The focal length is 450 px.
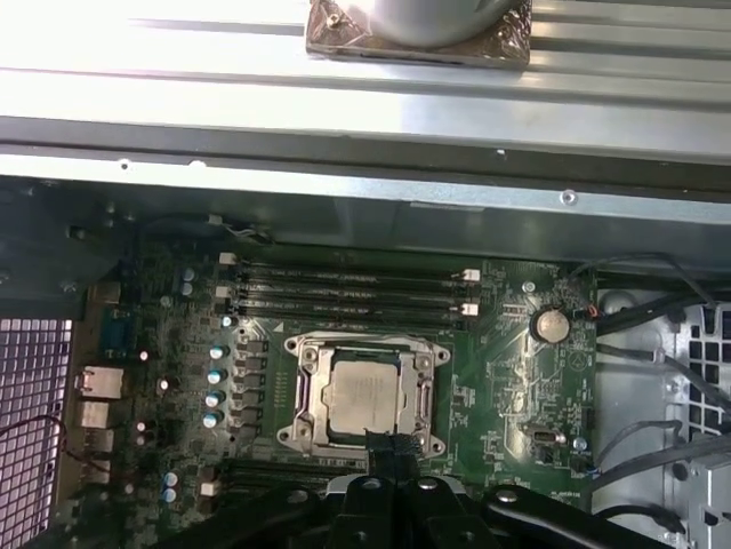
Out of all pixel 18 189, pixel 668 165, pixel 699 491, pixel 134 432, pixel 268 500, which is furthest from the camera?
pixel 134 432

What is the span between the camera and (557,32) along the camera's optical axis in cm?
33.0

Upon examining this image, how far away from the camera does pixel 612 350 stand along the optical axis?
294mm

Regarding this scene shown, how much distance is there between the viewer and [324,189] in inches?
5.58

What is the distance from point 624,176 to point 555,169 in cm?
2.2

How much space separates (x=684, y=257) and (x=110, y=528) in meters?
0.374

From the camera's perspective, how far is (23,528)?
224 mm

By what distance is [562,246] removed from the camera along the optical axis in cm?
24.7

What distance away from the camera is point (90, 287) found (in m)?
0.263

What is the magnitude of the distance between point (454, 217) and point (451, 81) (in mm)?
173

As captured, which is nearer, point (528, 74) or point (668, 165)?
point (668, 165)

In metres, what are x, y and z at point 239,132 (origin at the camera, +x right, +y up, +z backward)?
(-0.039, 0.047, -0.143)

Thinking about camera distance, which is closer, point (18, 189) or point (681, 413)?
point (18, 189)

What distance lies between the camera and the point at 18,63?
1.087 ft

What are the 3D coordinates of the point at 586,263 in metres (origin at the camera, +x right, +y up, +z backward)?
(0.139, 0.011, -0.281)

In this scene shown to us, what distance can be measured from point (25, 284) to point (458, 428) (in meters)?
0.242

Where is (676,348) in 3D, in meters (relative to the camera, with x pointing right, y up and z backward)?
(0.209, -0.045, -0.299)

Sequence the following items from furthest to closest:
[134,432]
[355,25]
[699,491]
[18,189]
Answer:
[355,25], [134,432], [699,491], [18,189]

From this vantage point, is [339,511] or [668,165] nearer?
[339,511]

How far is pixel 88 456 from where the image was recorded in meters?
0.266

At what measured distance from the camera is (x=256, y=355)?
28.6 centimetres

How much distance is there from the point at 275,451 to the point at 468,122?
259 mm

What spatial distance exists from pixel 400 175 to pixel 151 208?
0.149 m
